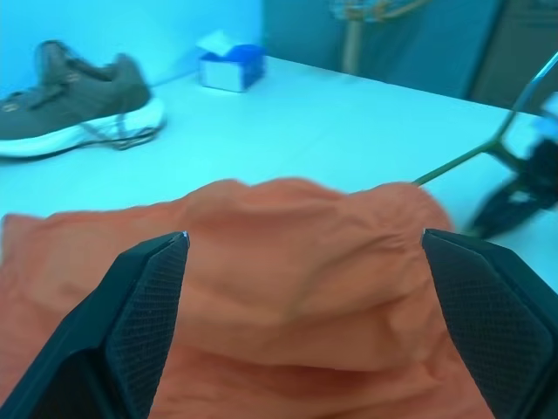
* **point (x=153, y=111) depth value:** 21.4 inches.
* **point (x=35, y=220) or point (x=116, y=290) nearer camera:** Point (x=116, y=290).
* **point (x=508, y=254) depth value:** 3.0 inches.
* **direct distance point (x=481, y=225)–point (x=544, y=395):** 12.9 inches.
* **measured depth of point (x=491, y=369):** 2.8 inches.
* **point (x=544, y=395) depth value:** 2.4 inches.
